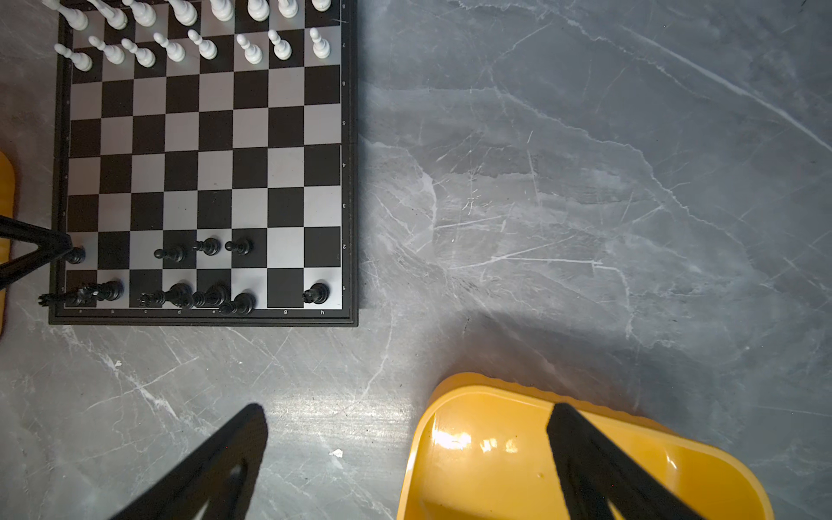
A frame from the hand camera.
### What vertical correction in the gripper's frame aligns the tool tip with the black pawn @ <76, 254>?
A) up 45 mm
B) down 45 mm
B

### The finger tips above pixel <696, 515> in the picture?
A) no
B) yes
B

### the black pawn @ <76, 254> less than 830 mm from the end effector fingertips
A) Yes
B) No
A

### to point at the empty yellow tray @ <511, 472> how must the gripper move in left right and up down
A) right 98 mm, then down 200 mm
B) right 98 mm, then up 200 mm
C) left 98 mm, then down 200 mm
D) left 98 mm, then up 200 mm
A

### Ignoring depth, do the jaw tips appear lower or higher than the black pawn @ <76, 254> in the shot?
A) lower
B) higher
A

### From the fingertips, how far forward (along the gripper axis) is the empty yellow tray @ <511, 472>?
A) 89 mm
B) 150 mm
A

